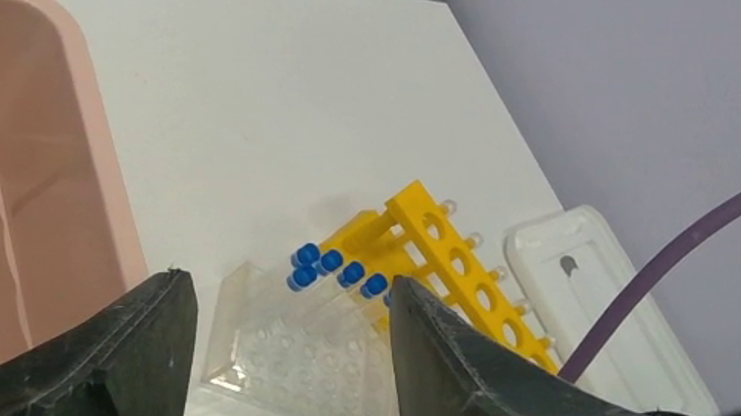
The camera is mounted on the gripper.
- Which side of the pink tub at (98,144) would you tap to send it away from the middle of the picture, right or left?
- Right
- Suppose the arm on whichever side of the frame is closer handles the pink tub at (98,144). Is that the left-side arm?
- Yes
